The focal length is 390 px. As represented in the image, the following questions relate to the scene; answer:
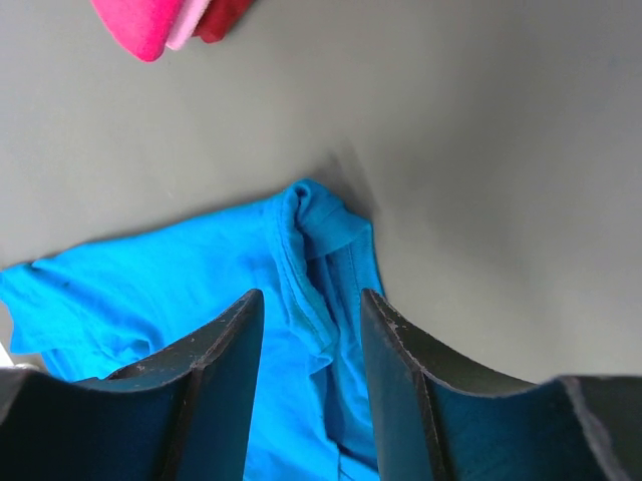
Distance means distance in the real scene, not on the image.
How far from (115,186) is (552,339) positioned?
0.291 metres

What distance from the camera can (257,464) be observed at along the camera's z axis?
0.285m

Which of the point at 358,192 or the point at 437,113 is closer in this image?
the point at 437,113

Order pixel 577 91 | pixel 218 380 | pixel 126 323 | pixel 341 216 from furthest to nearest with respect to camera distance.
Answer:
pixel 126 323 > pixel 341 216 > pixel 577 91 > pixel 218 380

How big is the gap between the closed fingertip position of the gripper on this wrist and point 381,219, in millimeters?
49

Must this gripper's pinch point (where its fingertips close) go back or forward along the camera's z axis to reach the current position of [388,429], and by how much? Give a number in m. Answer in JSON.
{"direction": "back", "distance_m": 0.057}

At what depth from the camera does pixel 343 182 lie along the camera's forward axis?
0.579ft

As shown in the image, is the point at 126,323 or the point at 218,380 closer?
the point at 218,380

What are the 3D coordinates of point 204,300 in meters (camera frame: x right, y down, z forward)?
(-0.079, 0.038, 0.266)

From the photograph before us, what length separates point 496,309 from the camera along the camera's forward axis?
157mm

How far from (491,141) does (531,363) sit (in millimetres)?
89

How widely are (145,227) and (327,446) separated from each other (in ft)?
0.637

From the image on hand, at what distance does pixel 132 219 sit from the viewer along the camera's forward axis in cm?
29.3

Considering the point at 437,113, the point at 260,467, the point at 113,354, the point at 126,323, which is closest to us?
the point at 437,113

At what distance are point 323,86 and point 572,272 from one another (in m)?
0.119

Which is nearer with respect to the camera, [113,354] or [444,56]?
[444,56]

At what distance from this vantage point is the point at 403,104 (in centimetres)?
14.9

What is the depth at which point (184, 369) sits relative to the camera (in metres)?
0.075

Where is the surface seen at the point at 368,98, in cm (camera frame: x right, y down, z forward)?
(1.9, -5.8, 15.6)

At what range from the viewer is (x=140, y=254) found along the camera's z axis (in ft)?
0.963

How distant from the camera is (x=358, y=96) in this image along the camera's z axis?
158 mm

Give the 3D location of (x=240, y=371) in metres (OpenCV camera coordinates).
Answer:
(-0.021, 0.033, 0.101)

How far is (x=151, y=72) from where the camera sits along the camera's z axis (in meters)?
0.223

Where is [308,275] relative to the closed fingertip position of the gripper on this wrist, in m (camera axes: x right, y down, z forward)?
(-0.002, -0.005, 0.039)

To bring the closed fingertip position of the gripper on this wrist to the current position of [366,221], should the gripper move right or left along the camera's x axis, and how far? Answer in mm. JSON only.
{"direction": "right", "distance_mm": 24}

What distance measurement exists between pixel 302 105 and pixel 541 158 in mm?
99

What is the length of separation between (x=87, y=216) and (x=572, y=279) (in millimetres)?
351
